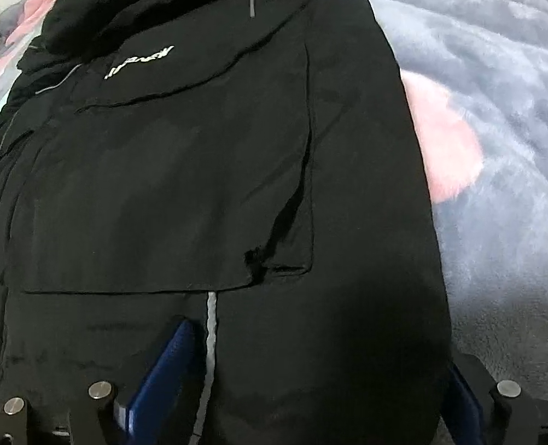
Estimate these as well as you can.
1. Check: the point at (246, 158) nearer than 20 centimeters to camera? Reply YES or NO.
YES
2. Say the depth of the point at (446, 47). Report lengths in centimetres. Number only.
16.1
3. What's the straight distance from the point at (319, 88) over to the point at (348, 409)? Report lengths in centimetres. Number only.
12.4
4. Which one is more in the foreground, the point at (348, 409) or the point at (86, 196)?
point at (348, 409)
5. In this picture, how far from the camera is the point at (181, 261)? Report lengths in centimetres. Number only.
11.9
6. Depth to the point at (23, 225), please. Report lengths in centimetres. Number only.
16.5
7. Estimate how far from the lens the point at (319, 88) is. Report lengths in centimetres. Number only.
13.7
